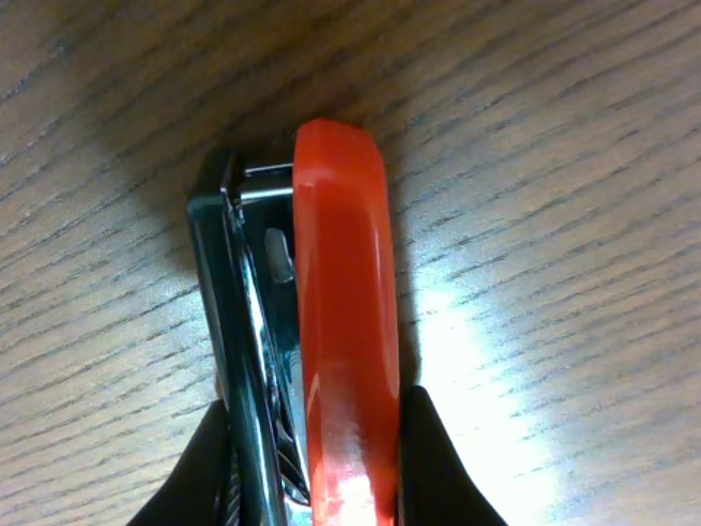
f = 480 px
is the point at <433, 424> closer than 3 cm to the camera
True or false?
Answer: False.
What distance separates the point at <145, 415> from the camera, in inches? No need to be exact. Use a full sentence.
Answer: Measured from the camera, the point at <145, 415> is 4 in away.
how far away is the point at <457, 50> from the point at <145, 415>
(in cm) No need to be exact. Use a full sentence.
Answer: The segment joining the point at <145, 415> and the point at <457, 50> has a length of 9 cm.
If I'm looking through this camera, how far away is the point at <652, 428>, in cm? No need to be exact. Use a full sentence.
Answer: The distance from the camera to the point at <652, 428> is 11 cm.
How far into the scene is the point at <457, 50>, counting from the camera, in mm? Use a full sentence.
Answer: From the lens, the point at <457, 50> is about 62 mm away.
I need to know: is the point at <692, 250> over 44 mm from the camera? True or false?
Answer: True.
